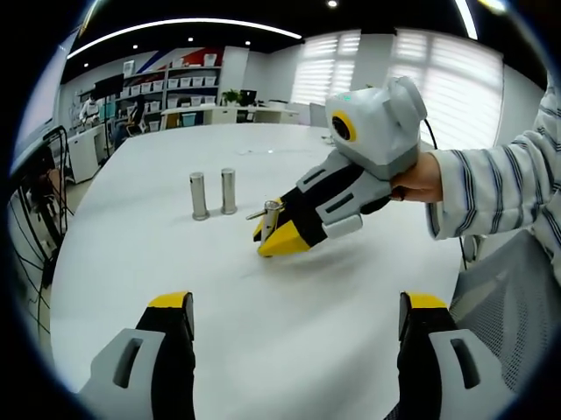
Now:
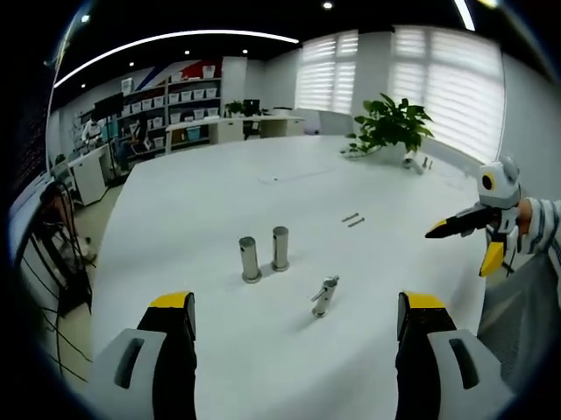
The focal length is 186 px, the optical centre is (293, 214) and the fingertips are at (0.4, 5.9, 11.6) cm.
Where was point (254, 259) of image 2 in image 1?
[202, 195]
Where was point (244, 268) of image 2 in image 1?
[194, 206]
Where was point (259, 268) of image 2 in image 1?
[208, 209]
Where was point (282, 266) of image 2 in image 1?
[230, 210]
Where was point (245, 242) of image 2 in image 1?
[195, 176]
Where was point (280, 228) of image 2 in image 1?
[228, 169]
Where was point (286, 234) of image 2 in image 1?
[232, 175]
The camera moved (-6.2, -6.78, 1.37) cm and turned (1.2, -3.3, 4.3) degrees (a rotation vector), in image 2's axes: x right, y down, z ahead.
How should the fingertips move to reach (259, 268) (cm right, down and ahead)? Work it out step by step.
Match in image 1: (208, 209)
Lens distortion: small
With the camera's turn undone = (208, 209) rotated by (-1.2, 3.3, -4.3) degrees = (221, 219)
Shift in y = 219 - 268 = -49 px
Pixels from centre = 219 - 214 = 5 px
Depth = (focal length * move down - pixels from centre * move ahead) / shift = (186 * (-6.78) - 5 * 1.37) / (-49) = (-1261.08 - 6.85) / (-49) = -1267.93 / (-49) = 25.9 cm
Right of the camera ≈ -4.8 cm
Down from the camera ≈ 7.9 cm
Offset = (right, down, depth) - fingertips = (-4.8, 7.9, 25.9) - (0.4, 5.9, 11.6) = (-5.2, 2.0, 14.3) cm
Between the fingers? no
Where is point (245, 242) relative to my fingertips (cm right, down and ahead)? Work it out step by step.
Match in image 1: (195, 176)
Lens distortion: too large to triangulate
Estimated depth ≈ 20.5 cm
Right of the camera ≈ -5.4 cm
Down from the camera ≈ 3.3 cm
Offset = (right, down, depth) - fingertips = (-5.4, 3.3, 20.5) - (0.4, 5.9, 11.6) = (-5.8, -2.6, 8.9) cm
Between the fingers? no
